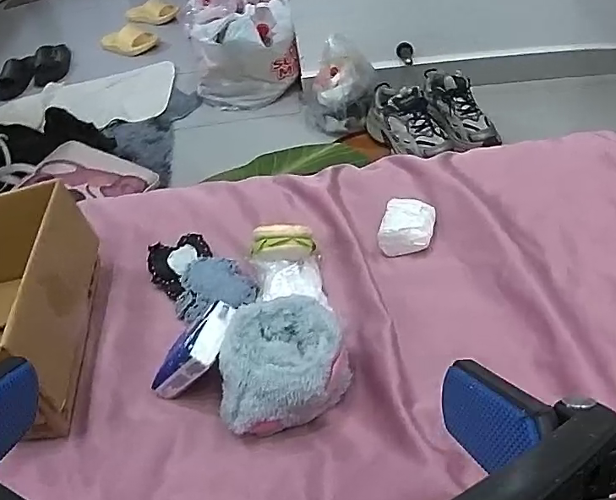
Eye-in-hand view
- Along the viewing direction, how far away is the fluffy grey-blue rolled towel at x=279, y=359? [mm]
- 380 mm
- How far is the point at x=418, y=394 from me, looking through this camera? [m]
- 0.402 m
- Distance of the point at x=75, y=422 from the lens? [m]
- 0.425 m
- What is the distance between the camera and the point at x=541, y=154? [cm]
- 55.7 cm
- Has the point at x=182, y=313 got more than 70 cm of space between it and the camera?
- no
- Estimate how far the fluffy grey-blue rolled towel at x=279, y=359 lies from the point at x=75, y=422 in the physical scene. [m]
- 0.167 m
